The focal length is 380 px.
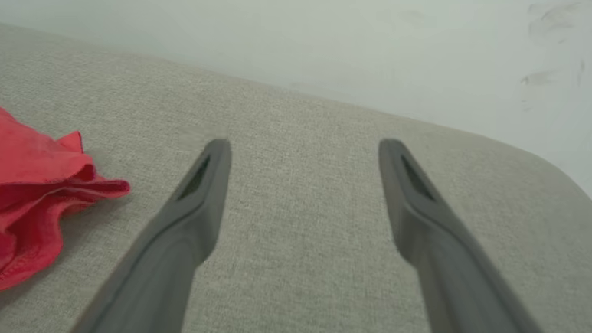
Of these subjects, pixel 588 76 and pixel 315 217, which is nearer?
pixel 315 217

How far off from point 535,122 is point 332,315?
55.4 cm

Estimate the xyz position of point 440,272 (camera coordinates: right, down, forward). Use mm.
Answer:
(27, 20, 72)

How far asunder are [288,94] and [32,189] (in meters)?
0.271

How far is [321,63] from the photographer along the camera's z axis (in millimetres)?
585

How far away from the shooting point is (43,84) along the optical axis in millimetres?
317

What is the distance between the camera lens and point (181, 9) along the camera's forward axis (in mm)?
560

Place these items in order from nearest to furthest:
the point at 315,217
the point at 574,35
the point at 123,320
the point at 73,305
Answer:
1. the point at 123,320
2. the point at 73,305
3. the point at 315,217
4. the point at 574,35

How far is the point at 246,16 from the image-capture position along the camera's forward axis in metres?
0.553

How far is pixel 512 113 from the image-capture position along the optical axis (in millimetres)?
595

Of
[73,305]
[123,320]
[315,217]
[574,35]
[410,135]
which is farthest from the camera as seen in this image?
[574,35]

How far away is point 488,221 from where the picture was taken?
0.302m

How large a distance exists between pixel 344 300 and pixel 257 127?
0.167 meters

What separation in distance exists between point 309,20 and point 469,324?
0.541 meters

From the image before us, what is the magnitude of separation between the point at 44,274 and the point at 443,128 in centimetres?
38.8

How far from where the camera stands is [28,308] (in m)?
0.182

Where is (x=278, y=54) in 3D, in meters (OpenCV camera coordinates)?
(-0.028, -0.179, 0.585)

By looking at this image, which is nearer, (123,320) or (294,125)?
(123,320)

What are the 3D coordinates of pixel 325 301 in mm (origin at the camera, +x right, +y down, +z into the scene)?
(17, 75, 220)

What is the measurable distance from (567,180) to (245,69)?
462mm

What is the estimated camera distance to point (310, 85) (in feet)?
1.999

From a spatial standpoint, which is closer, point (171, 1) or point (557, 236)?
point (557, 236)

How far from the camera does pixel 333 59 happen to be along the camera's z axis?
0.578 meters
